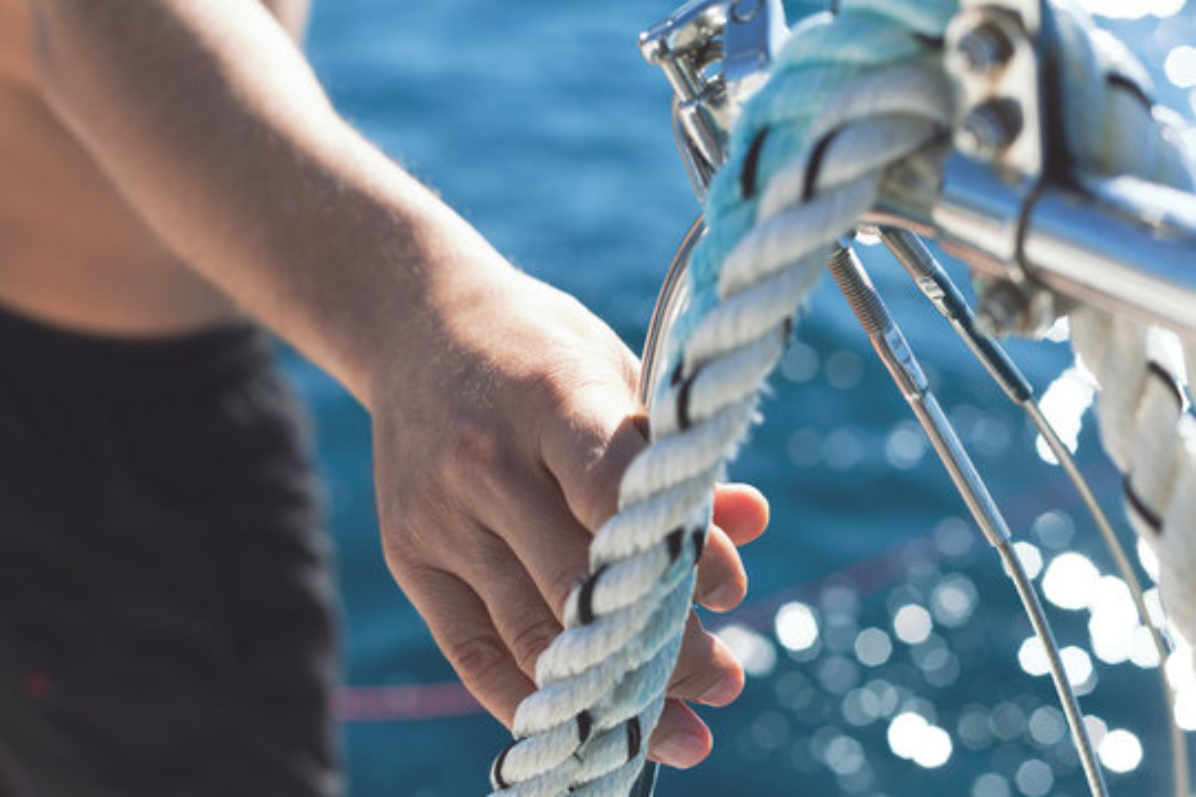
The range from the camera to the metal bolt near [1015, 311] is 65 centimeters.
